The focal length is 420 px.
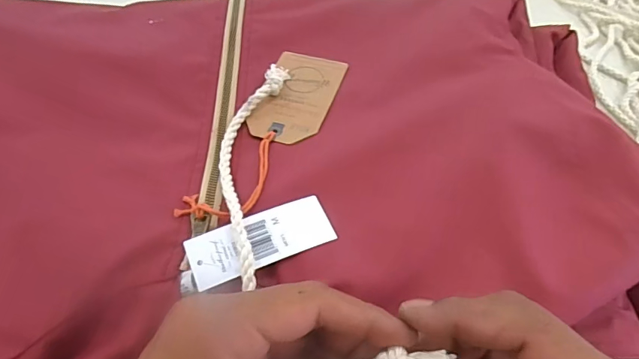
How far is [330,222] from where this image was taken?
0.835ft

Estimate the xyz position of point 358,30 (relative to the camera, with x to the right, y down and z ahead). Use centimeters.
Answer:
(3.4, -13.0, 37.1)

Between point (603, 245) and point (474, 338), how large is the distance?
5.07 inches

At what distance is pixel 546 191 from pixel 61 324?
274mm

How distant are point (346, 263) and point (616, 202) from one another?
0.161m

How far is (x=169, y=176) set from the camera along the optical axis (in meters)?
0.276

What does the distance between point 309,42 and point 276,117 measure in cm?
9.4

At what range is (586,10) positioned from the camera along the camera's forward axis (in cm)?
56.2

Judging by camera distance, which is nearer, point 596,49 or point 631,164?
point 631,164

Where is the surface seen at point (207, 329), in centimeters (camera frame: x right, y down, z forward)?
(-3.7, 4.9, 14.0)

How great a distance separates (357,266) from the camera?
9.35 inches

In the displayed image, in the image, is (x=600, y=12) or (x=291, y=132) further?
(x=600, y=12)

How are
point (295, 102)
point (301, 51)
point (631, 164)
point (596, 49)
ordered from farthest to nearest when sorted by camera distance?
point (596, 49) > point (301, 51) > point (295, 102) > point (631, 164)

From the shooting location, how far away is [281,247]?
0.793 ft

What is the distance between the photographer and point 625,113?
43.8cm

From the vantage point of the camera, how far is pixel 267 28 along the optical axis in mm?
378

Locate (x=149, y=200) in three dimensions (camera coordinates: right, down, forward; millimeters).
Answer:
(-104, 13, 260)

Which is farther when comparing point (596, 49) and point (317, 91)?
point (596, 49)

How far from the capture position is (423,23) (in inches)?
14.13

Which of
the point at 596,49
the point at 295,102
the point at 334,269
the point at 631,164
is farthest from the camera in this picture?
the point at 596,49

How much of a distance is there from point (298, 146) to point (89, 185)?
0.443ft

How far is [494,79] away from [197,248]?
0.229m

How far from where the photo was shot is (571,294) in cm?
22.7
